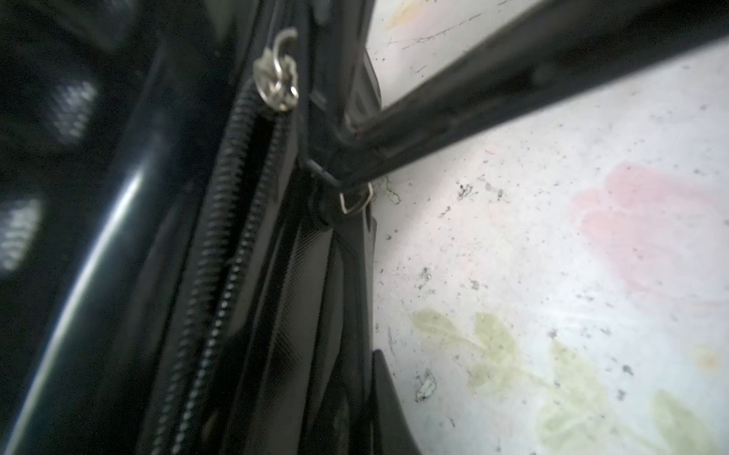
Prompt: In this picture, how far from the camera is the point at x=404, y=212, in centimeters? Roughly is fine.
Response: approx. 17cm

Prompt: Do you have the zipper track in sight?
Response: yep

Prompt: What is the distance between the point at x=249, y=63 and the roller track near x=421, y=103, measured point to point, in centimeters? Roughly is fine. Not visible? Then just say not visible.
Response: not visible

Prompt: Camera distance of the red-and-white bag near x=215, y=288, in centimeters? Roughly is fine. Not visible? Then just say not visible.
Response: not visible

